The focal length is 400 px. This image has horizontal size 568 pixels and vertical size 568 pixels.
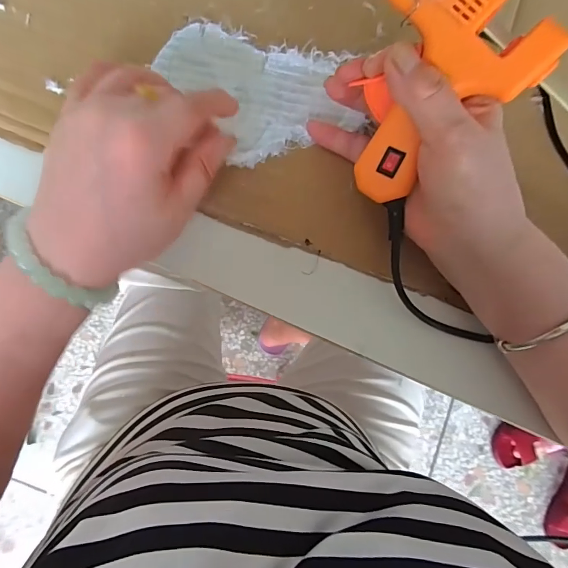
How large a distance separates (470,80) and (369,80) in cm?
5.1

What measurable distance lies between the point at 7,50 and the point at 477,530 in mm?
387

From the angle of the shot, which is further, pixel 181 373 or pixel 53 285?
pixel 181 373

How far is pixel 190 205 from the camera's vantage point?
8.27 inches

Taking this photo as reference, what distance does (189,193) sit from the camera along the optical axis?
0.206 meters

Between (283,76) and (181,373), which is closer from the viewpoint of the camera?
(283,76)

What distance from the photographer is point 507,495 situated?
1.118 meters

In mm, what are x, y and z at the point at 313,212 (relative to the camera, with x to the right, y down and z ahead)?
(17, -48, 271)

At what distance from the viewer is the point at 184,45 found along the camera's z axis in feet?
0.852

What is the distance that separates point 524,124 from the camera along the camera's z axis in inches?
12.58

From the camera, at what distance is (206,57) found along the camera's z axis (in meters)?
0.263

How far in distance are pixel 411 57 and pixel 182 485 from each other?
0.239 meters

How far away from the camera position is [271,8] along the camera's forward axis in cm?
28.2

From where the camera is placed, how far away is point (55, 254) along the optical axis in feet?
0.603

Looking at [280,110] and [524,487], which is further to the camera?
[524,487]

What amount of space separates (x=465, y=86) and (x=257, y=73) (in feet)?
0.423

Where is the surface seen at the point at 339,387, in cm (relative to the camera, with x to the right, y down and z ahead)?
(6.2, 12.5, 48.8)

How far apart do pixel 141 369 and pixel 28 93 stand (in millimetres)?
291

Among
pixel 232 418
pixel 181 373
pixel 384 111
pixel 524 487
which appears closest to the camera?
pixel 384 111

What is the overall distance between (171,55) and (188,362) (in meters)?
0.317

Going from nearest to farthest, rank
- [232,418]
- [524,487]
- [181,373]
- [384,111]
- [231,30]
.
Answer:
[384,111], [231,30], [232,418], [181,373], [524,487]

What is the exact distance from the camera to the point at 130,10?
259 mm

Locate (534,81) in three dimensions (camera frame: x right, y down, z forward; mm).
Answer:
(118, -97, 207)
